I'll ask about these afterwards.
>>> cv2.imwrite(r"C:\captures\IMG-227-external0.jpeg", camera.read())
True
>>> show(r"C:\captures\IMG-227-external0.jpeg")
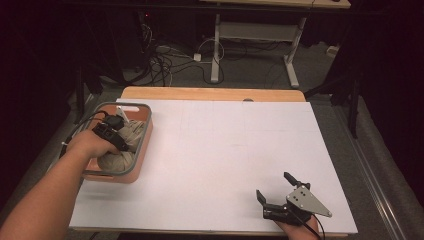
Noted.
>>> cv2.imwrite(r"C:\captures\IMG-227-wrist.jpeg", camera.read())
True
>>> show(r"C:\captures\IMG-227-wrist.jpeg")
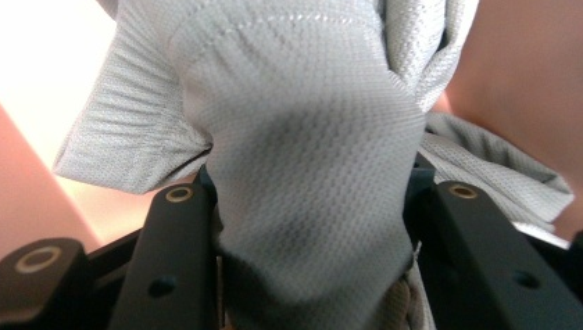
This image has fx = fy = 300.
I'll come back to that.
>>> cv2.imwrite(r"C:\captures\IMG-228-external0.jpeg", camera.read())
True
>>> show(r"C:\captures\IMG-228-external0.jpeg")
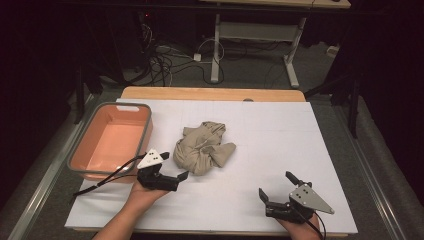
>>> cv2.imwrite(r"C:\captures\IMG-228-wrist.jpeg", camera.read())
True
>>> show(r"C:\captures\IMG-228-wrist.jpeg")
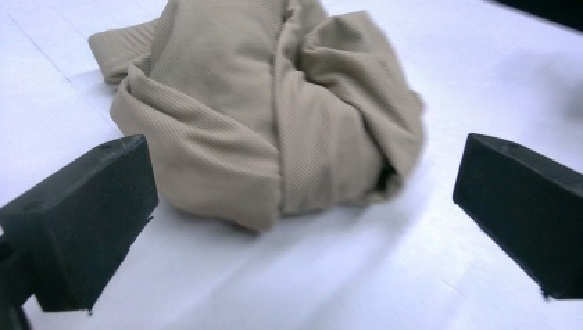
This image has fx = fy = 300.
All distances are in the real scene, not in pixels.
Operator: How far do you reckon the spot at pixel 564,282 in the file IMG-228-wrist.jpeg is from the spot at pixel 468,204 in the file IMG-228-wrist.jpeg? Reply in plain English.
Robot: 28 mm or so.
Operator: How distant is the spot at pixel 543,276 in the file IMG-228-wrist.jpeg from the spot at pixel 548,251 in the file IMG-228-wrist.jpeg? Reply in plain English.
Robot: It's about 6 mm.
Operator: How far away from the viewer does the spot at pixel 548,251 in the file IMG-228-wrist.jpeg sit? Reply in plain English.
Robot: Maybe 70 mm.
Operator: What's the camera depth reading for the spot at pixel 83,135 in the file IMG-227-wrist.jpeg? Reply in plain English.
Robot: The spot at pixel 83,135 in the file IMG-227-wrist.jpeg sits about 97 mm away.
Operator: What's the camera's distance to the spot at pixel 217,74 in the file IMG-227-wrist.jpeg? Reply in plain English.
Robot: 71 mm or so.
